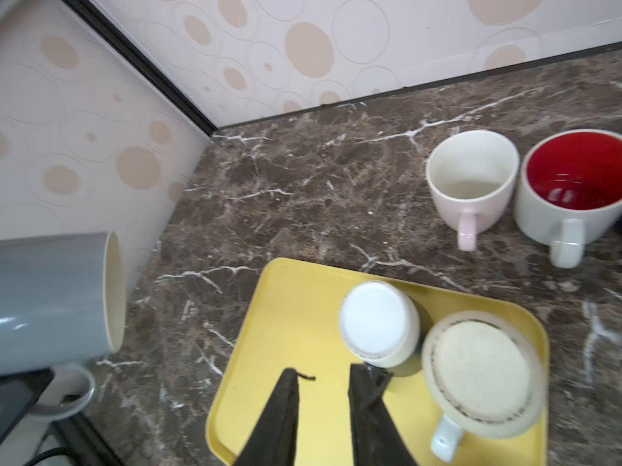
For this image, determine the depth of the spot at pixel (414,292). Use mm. It's 325 mm away.
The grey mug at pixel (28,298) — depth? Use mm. Maybe 160 mm.
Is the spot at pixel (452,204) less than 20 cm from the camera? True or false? False
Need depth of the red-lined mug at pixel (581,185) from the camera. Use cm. I'd say 27.0 cm.
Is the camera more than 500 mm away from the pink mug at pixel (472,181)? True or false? False
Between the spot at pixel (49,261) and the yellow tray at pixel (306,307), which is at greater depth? I'd go with the yellow tray at pixel (306,307).
